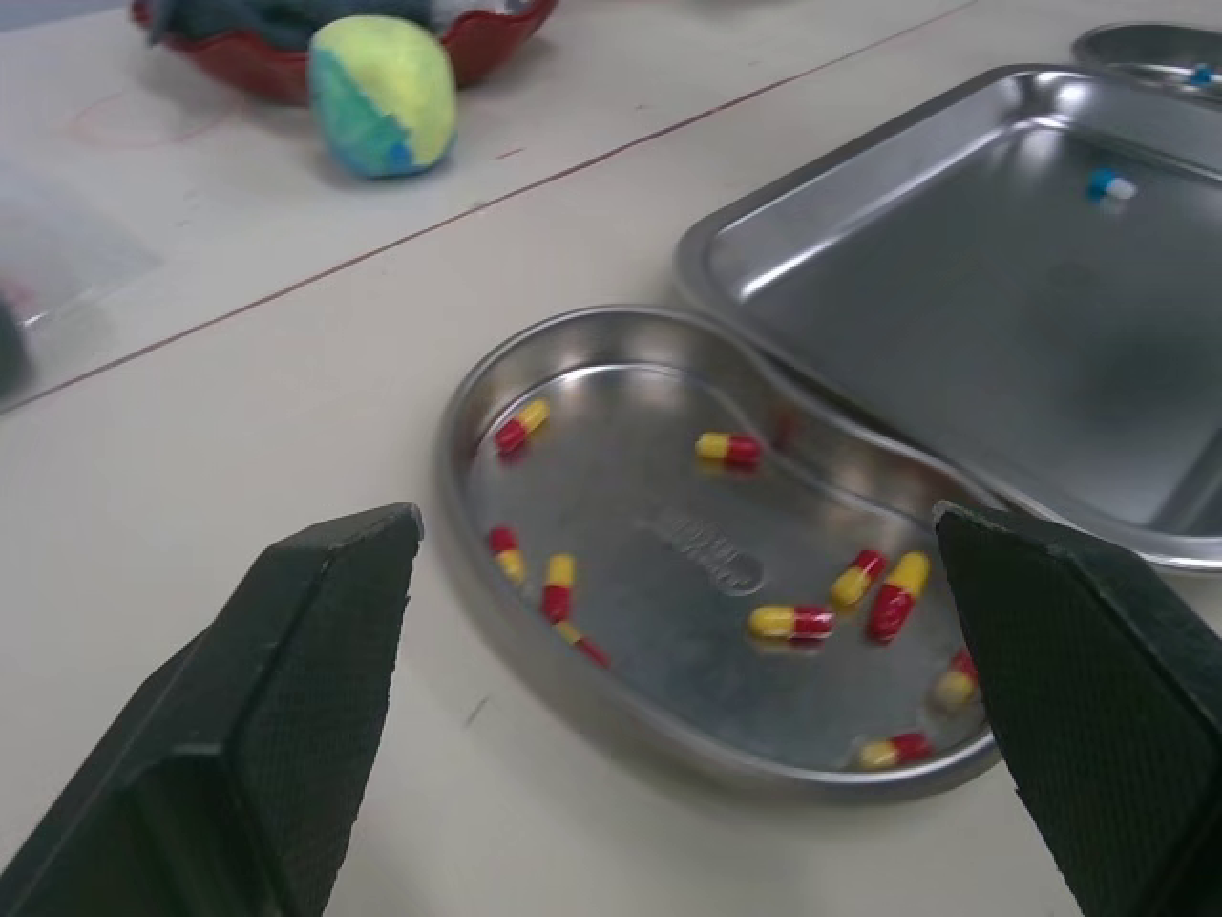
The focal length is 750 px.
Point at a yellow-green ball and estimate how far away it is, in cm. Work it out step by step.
Position in the image: (379, 71)
Edges: (312, 96), (455, 96)
Size in the image = 455 − 312 = 143 px
True size ≈ 6.2 cm
Depth = focal length × true size ÷ size in the image = 750 × 6.2 ÷ 143 = 32.5 cm
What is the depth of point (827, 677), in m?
0.188
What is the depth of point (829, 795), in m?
0.150
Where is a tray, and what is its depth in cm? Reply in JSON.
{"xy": [680, 543], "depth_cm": 21.8}
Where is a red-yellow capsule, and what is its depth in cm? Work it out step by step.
Position in the image: (774, 621)
Edges: (749, 623), (833, 623)
Size in the image = 833 − 749 = 84 px
True size ≈ 2.2 cm
Depth = focal length × true size ÷ size in the image = 750 × 2.2 ÷ 84 = 19.6 cm
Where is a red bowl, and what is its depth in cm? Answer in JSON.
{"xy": [482, 39], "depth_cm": 39.4}
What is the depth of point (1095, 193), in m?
0.351
